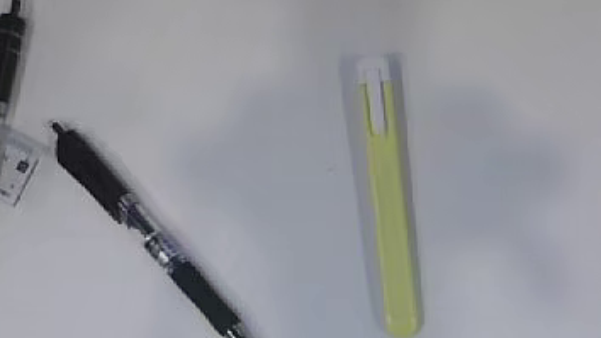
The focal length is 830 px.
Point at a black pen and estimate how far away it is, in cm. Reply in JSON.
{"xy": [77, 157], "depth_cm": 39.5}
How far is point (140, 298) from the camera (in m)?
0.396
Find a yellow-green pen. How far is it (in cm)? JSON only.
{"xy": [374, 72], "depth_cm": 37.7}
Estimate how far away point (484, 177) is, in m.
0.380
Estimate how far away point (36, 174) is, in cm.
40.7
